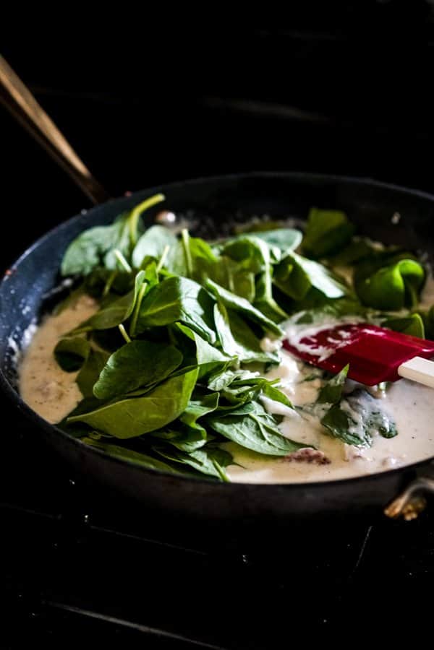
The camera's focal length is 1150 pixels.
How wide is the wilted spinach leaf at <358, 420>, so I know how far to open the claw? Give it in m. Just the number.
0.030

How long is the spinach leaf at <142, 409>? Give it in m. Just the number.
0.069

Let's figure out how wide the spinach stem at <137, 309> is. Give it in m. Just the number.
0.003

